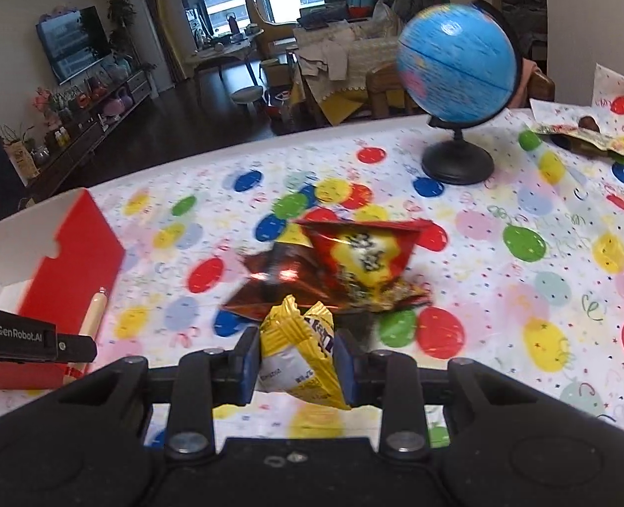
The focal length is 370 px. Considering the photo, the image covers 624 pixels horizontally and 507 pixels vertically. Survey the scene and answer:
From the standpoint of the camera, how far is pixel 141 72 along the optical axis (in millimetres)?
3656

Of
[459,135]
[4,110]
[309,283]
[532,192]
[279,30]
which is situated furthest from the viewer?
[279,30]

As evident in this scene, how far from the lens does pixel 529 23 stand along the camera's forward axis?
239.2 centimetres

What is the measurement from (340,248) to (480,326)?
0.131 metres

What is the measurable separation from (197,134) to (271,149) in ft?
7.960

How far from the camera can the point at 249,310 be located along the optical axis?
10.75 inches

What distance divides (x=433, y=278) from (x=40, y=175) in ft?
9.031

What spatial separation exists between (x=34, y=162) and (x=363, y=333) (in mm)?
2954

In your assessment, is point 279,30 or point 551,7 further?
point 279,30

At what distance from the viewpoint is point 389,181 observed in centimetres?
44.1

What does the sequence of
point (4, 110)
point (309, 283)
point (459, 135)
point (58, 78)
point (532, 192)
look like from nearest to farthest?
point (309, 283)
point (532, 192)
point (459, 135)
point (4, 110)
point (58, 78)

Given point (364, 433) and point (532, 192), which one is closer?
point (364, 433)

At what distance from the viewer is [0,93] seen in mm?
1906

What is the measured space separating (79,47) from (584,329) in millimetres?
4270

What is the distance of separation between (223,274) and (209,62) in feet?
10.822

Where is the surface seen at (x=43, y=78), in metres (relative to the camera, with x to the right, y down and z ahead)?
(-2.392, -1.577, 2.388)

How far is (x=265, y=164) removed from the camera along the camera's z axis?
1.743 ft

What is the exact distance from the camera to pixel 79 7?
2.726 metres

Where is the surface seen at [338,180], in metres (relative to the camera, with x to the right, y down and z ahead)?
(0.033, -0.092, 0.462)

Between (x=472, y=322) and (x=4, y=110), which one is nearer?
(x=472, y=322)

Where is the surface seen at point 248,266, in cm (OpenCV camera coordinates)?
(-5.6, 1.2, 32.7)

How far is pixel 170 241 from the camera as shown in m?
0.438

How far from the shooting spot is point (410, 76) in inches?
13.62
